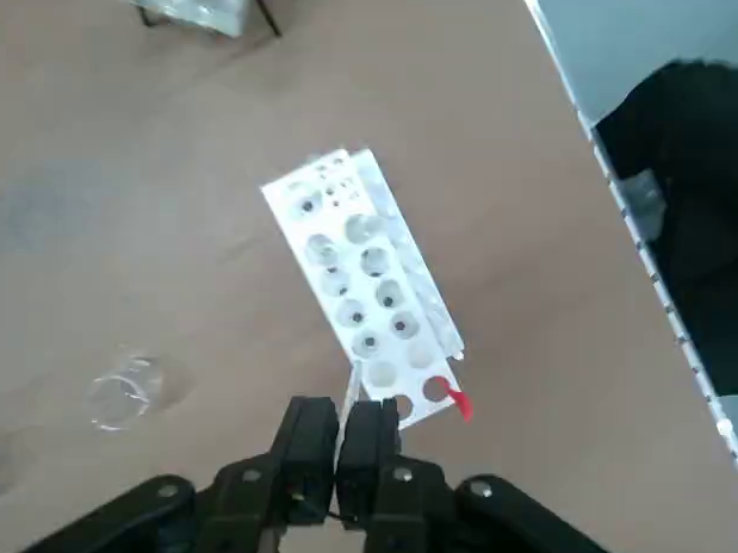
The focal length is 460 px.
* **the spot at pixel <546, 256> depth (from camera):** 47 cm
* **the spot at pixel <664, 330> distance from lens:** 49 cm
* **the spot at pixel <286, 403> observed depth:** 46 cm
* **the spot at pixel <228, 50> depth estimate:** 41 cm
